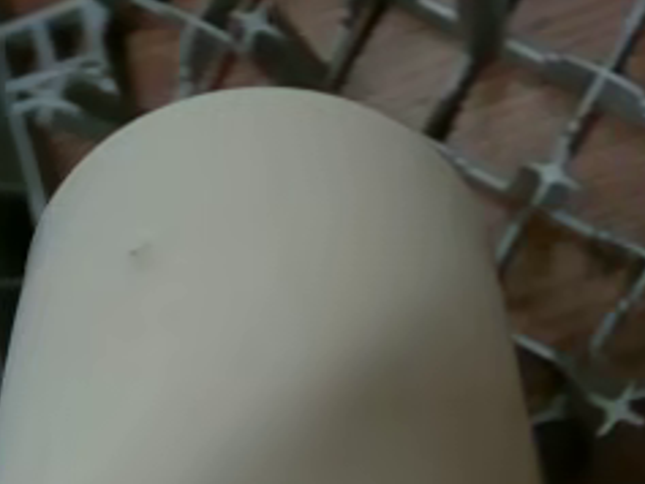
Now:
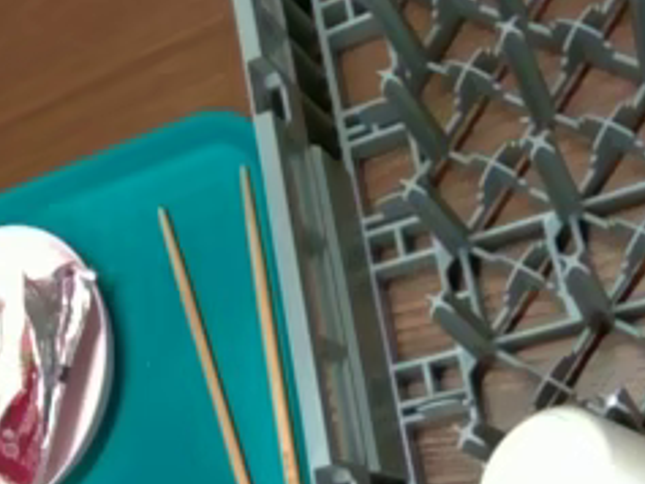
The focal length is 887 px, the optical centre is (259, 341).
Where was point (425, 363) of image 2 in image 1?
[39, 21]
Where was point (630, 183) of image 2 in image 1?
out of view
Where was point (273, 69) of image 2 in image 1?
out of view
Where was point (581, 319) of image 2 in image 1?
out of view
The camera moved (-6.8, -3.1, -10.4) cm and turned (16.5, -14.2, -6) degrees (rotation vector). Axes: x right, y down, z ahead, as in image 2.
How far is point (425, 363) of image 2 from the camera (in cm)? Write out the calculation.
In image 1: (39, 21)
Lens distortion: small
Without the rotation = (39, 21) rotated by (-16.5, 14.2, 6) degrees = (289, 286)
Disparity in x = 289 − 425 = -136 px
Pixels from centre = 289 − 259 = 30 px
Depth = (focal length × move right − pixels from centre × move ahead) ÷ disparity = (887 × (-6.8) − 30 × (-10.4)) ÷ (-136) = (-6031.6 − (-312)) ÷ (-136) = -5719.6 ÷ (-136) = 42.1 cm
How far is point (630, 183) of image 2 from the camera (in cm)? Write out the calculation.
In image 1: out of view, so can't triangulate
Depth ≈ 40.4 cm
